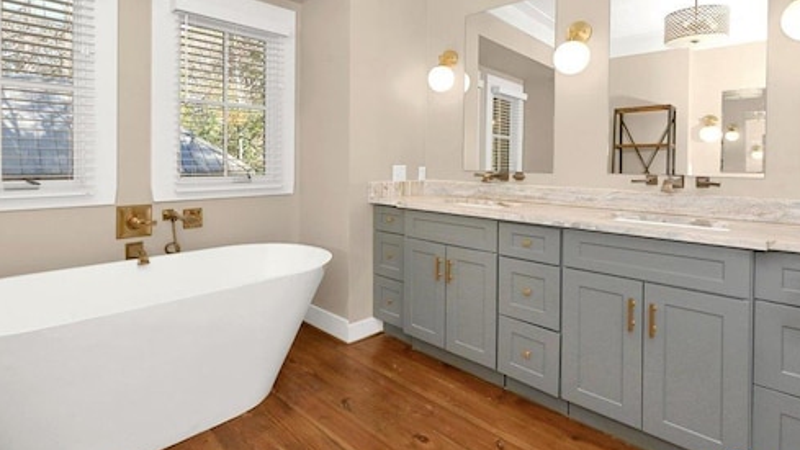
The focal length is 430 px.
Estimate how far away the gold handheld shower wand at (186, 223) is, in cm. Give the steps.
Endpoints: (173, 208), (173, 253)
True span ≈ 27.4 cm
Span in the image = 253 - 208 = 45 px
Distance = focal length * true span / span in the image = 430 * 27.4 / 45 = 261.8 cm
